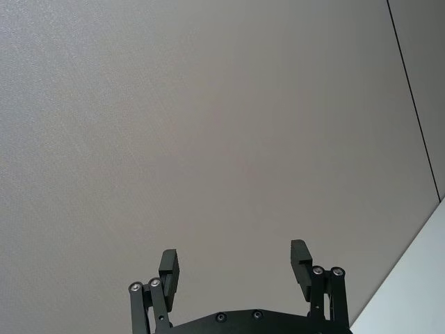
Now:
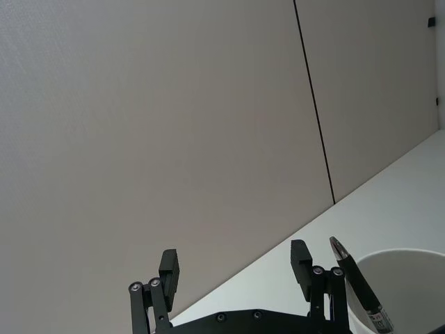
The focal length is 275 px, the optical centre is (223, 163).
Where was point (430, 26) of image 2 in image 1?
out of view
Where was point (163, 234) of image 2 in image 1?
[326, 254]
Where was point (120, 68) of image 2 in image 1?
[284, 99]
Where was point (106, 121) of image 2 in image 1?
[279, 151]
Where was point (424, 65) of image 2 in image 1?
out of view
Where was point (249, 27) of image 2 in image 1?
[364, 46]
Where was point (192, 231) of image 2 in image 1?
[346, 246]
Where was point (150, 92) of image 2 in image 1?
[305, 119]
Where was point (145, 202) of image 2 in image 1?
[312, 224]
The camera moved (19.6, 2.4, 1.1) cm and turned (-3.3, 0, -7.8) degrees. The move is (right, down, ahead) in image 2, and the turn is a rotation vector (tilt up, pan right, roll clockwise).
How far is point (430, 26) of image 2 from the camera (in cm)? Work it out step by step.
Same point in image 1: out of view, so can't triangulate
Depth by eye ~ 61.1 cm
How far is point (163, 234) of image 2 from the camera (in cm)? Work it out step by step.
Same point in image 1: (326, 254)
Lens distortion: small
Without the rotation = (326, 254) rotated by (3.3, 0, 7.8) degrees = (312, 250)
Shift in x = 312 - 163 = 149 px
Pixels from centre = 312 - 223 = 89 px
Depth = (focal length * move right - pixels from centre * move ahead) / shift = (275 * 19.6 - 89 * 1.1) / 149 = (5390 - 97.9) / 149 = 5292.1 / 149 = 35.5 cm
